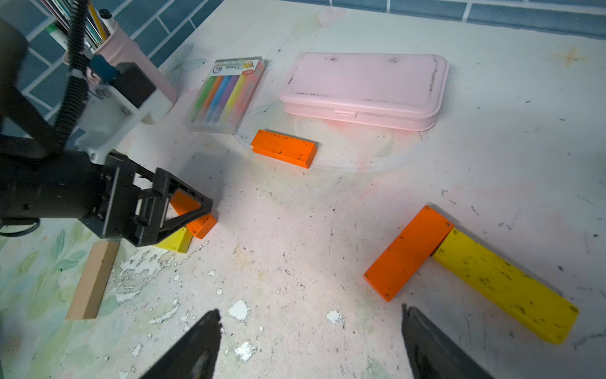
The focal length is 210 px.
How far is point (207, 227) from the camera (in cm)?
27.0
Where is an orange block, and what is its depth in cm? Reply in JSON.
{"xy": [428, 229], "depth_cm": 19.5}
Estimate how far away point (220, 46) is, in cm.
43.9
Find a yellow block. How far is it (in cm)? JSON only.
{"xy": [537, 307], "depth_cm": 15.7}
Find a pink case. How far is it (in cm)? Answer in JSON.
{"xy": [383, 90], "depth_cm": 24.8}
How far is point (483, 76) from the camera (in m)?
0.261
